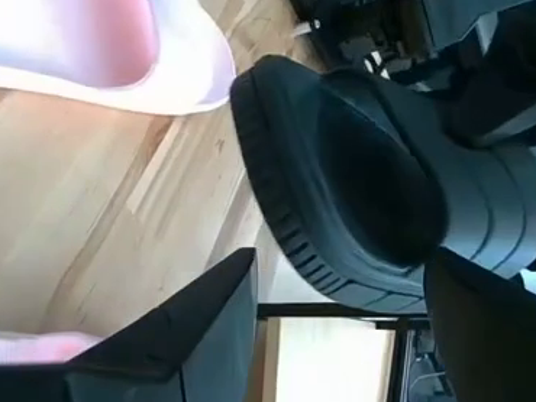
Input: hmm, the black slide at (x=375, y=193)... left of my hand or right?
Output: Right
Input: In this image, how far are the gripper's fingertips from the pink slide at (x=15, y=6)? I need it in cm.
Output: About 22.9 cm
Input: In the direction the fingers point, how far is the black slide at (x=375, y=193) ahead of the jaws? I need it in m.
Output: About 0.042 m
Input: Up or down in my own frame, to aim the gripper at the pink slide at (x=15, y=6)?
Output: Up
